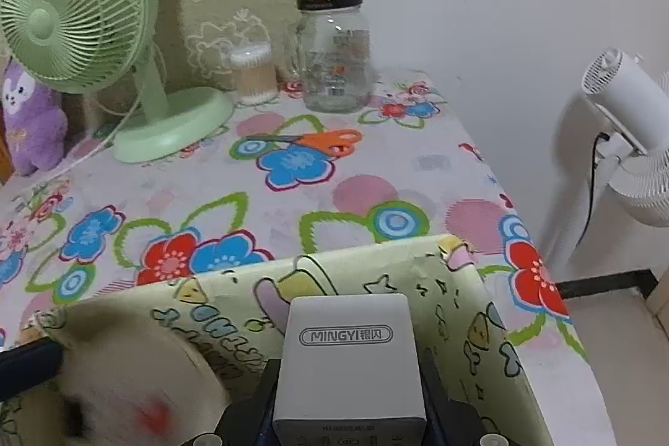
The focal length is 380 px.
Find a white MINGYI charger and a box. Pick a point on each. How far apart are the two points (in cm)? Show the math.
White MINGYI charger: pixel (350, 365), depth ≈ 10.1 cm
Box: pixel (471, 346), depth ≈ 12.6 cm
Offset across the image ≈ 4.2 cm
Depth offset = 12.6 - 10.1 = 2.5 cm
Straight-line distance = √(offset across the image² + depth offset²) = √(4.2² + 2.5²) = 4.9 cm
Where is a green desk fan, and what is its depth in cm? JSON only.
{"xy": [74, 18], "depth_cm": 21.5}
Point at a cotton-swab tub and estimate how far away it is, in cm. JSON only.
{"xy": [251, 74], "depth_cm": 42.8}
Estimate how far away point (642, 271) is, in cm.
101.3
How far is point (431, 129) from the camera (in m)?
0.38
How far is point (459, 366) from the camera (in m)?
0.13
